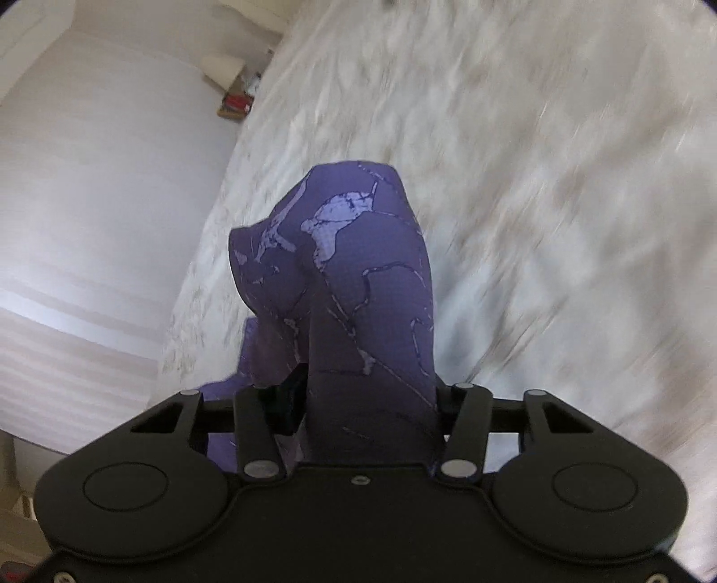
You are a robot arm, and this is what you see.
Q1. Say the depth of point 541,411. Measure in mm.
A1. about 76mm

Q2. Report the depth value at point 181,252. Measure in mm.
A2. about 1330mm

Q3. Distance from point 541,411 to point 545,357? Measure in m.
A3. about 0.07m

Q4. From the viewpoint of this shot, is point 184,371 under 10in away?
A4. no

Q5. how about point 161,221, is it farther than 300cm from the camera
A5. no

